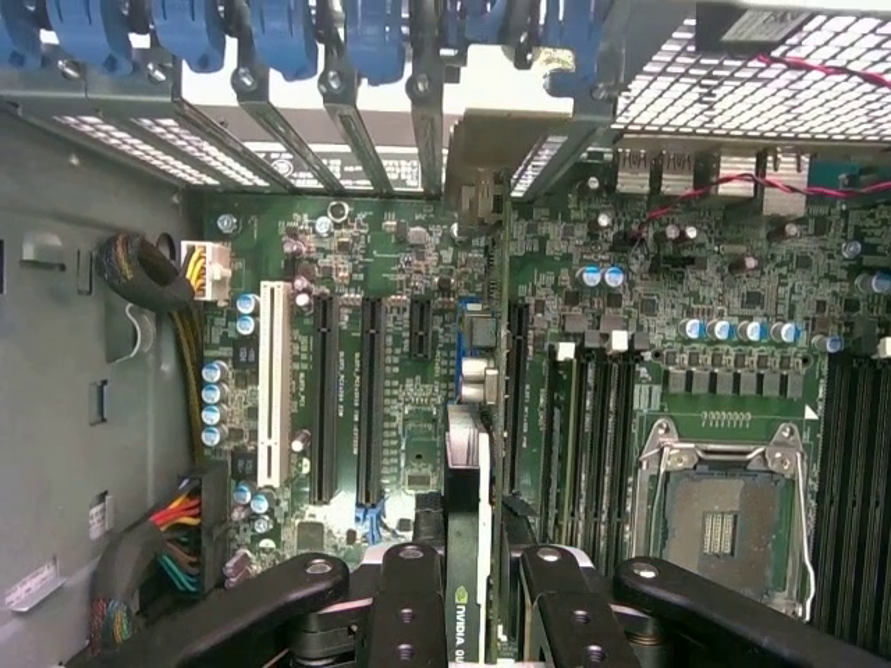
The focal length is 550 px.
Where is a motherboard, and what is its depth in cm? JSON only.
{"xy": [642, 355], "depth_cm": 22.5}
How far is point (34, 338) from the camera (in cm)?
15.1
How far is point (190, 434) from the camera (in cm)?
24.1
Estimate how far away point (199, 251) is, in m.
0.212
